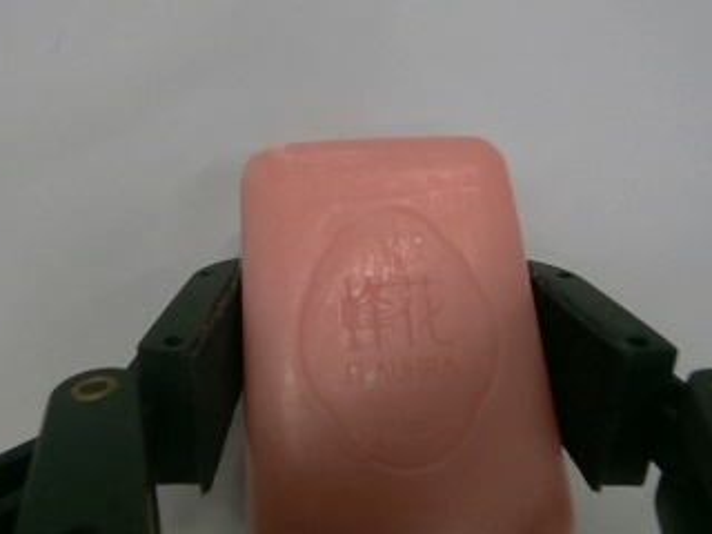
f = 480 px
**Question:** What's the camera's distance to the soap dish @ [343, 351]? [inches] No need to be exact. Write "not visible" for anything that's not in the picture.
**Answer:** not visible

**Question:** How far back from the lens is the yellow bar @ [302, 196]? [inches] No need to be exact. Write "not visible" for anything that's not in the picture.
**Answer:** not visible

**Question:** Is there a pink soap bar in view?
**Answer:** Yes.

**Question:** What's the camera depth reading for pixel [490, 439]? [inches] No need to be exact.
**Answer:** ~3 inches.

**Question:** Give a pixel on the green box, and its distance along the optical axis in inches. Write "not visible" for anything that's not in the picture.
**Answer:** not visible

